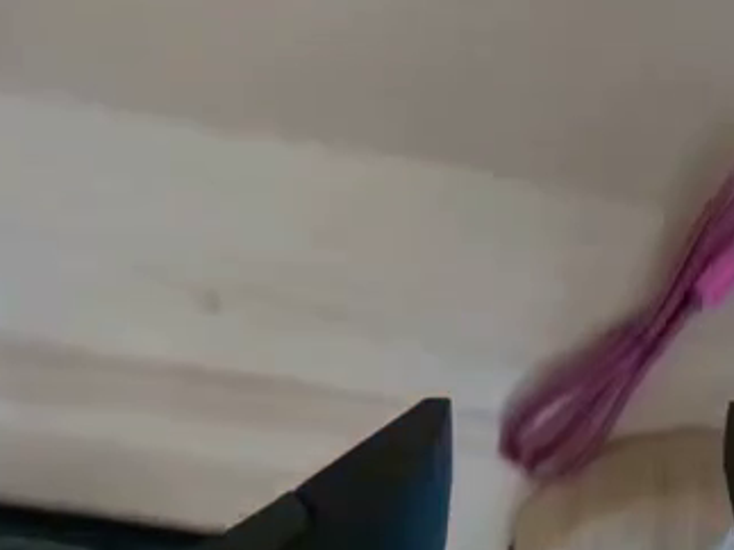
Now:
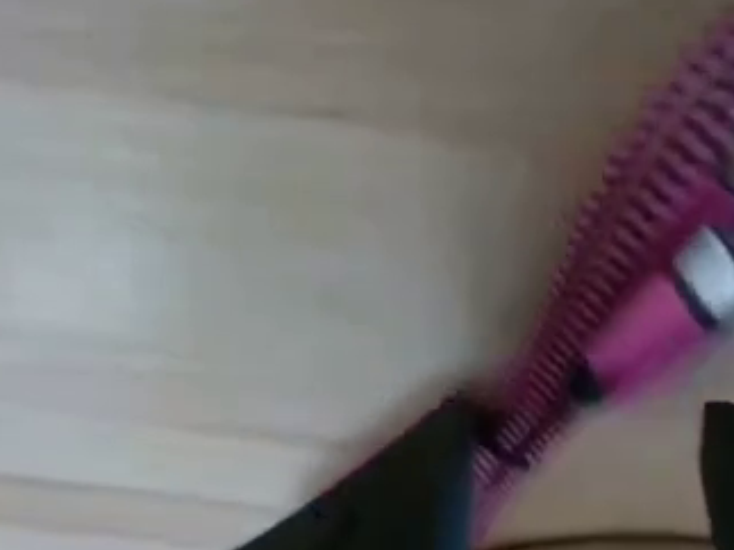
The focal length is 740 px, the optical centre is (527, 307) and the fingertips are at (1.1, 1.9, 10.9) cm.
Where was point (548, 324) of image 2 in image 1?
[678, 274]
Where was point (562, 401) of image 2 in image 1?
[680, 310]
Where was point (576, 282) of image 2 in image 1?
[693, 254]
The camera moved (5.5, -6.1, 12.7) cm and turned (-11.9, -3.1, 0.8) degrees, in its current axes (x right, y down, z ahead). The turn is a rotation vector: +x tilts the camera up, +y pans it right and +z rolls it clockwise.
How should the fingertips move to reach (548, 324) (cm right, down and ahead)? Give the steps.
Match in image 1: (678, 274)
Lens distortion: small
With the camera's turn undone = (678, 274) rotated by (11.9, 3.1, -0.8) degrees = (724, 112)
Parallax in y = 112 − 324 = -212 px
Pixels from centre = 112 − 307 = -195 px
Depth = (focal length × move down − pixels from centre × move ahead) ÷ parallax = (740 × (-6.1) − (-195) × 12.7) ÷ (-212) = (-4514 − (-2476.5)) ÷ (-212) = -2037.5 ÷ (-212) = 9.6 cm
Right of the camera = (x − centre x) × depth ÷ focal length = (548 − 527) × 9.6 ÷ 740 = 0.3 cm
Down from the camera = (y − centre y) × depth ÷ focal length = (324 − 307) × 9.6 ÷ 740 = 0.2 cm
From the fingertips = (right, down, depth) − fingertips = (0.3, 0.2, 9.6) − (1.1, 1.9, 10.9) = (-0.8, -1.7, -1.3) cm
Between the fingers? no
